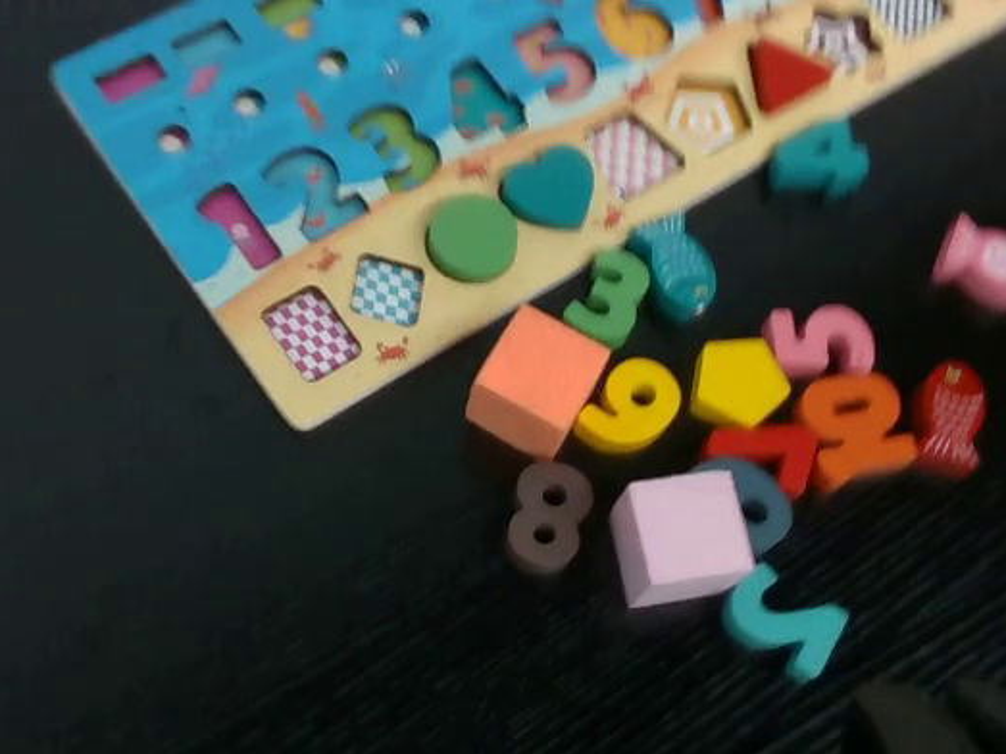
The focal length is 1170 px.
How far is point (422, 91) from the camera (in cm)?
49.3
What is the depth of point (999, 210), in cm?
48.9
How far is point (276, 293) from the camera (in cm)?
45.4
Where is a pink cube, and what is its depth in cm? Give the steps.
Pixel: (676, 527)
Opposite edges: (615, 550), (745, 523)
Size in the image = sqrt((745 - 615)**2 + (550 - 523)**2) = 133 px
Real size ~ 4.6 cm
Depth = focal length * real size / size in the image = 1170 * 4.6 / 133 = 40.5 cm
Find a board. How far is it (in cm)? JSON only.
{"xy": [287, 139], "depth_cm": 48.2}
